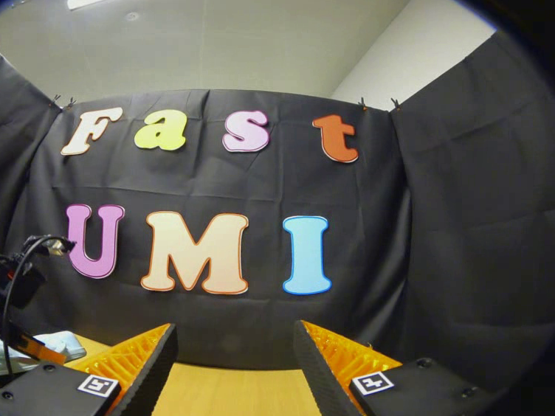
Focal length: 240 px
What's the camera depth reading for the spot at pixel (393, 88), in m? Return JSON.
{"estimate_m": 1.400}
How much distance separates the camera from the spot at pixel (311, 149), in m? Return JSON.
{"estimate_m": 0.999}
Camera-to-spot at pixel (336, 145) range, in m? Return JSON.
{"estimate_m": 1.016}
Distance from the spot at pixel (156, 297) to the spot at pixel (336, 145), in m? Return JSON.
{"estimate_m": 1.011}
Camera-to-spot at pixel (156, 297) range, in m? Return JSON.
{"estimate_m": 0.674}
